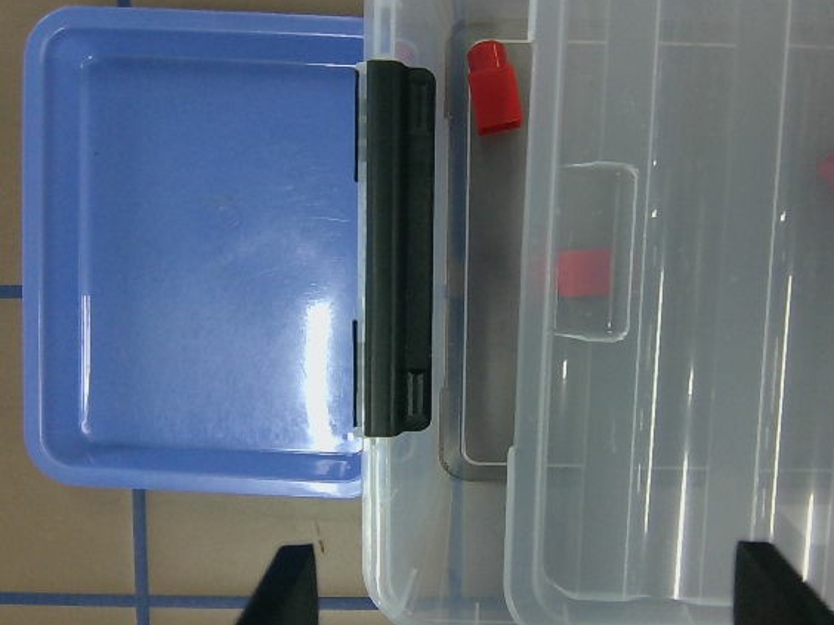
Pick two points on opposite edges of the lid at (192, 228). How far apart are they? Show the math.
Physical span ≈ 33.1 cm
Edges: (191, 489), (193, 12)
Span in pixels = √((193 − 191)² + (489 − 12)²) = 477 px
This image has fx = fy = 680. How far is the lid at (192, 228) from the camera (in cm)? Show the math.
Depth = focal length × physical span ÷ span in pixels = 680 × 33.1 ÷ 477 = 47.2 cm
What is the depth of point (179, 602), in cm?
51.9
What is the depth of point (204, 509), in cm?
51.2
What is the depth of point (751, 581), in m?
0.14
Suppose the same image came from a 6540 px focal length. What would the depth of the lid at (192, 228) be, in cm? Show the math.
Depth = focal length × physical span ÷ span in pixels = 6540 × 33.1 ÷ 477 = 453.8 cm
